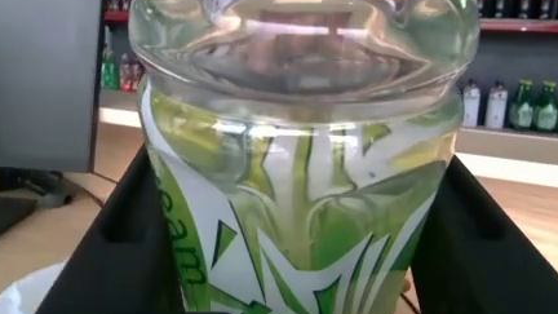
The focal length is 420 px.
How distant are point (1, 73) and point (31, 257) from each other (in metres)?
0.235

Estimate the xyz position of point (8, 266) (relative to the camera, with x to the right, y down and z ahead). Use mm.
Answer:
(-319, 129, 489)

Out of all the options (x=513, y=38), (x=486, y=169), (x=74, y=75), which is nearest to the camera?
(x=486, y=169)

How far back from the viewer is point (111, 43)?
2145 millimetres

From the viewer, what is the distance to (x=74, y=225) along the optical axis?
600 mm

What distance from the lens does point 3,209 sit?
1.983 ft

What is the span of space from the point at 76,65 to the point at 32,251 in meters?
0.242

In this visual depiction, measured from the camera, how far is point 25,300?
209 millimetres

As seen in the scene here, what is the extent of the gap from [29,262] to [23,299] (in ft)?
1.130

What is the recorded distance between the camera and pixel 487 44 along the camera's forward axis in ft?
5.886

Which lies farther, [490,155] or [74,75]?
[74,75]

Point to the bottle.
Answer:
(297,157)

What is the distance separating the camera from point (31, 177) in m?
0.698

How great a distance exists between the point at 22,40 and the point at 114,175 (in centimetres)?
23.7

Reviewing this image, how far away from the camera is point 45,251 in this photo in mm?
529

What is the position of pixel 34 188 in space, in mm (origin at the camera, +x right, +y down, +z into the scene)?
(-407, 52, 685)

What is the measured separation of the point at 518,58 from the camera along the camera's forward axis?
1.789 metres

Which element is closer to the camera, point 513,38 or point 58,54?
point 58,54
